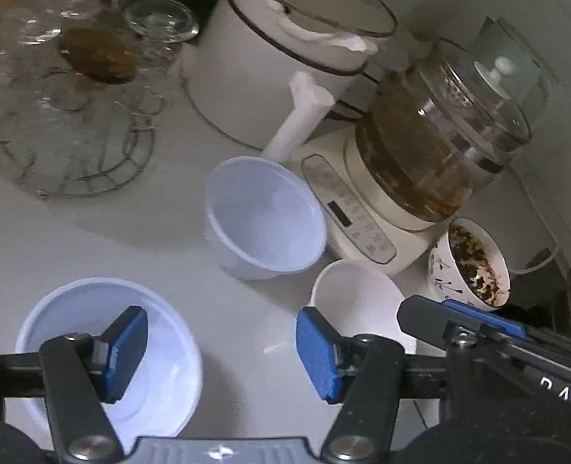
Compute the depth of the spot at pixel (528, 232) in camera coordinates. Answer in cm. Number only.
78.4
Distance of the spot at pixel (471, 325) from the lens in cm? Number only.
17.6
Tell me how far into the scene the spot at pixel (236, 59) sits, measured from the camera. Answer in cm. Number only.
40.9
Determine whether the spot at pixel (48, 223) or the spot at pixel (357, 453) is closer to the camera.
spot at pixel (357, 453)
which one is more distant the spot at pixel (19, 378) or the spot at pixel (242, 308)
spot at pixel (242, 308)
